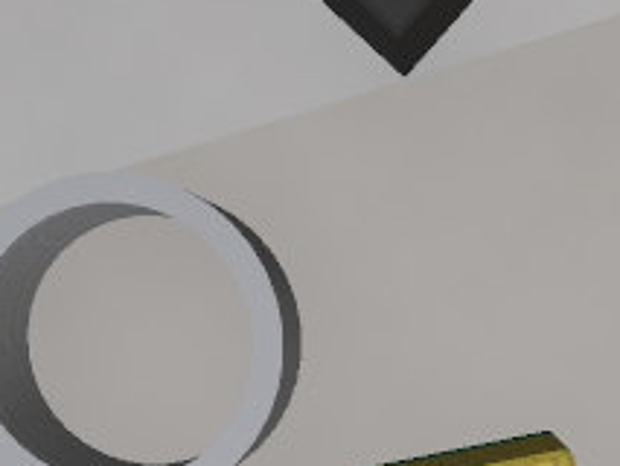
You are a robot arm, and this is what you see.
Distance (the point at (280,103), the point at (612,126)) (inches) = 3.9
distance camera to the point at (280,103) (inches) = 8.6
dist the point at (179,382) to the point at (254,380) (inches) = 1.5
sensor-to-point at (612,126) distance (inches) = 7.7
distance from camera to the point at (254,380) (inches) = 7.3
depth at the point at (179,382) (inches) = 8.4
